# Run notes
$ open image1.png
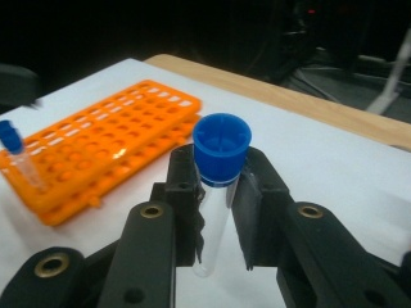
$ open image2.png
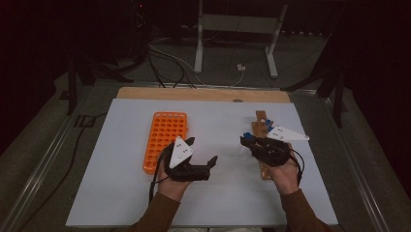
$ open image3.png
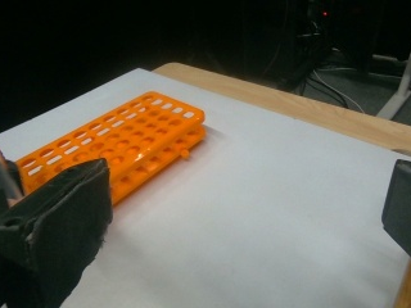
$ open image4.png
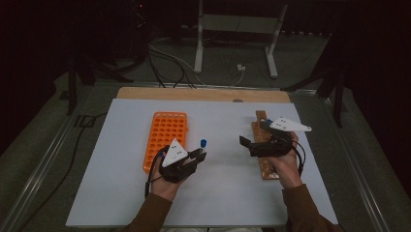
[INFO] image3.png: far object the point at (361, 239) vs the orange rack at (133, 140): the orange rack at (133, 140)
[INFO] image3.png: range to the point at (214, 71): 165.2 centimeters
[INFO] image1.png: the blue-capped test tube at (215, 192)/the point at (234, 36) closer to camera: the blue-capped test tube at (215, 192)
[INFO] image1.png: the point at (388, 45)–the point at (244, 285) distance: 208.1 centimeters
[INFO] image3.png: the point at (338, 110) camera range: 45.1 centimeters
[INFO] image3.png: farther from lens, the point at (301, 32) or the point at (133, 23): the point at (301, 32)
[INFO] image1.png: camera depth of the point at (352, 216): 28.6 centimeters
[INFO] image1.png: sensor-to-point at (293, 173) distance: 33.4 centimeters
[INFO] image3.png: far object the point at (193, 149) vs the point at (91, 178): the point at (193, 149)
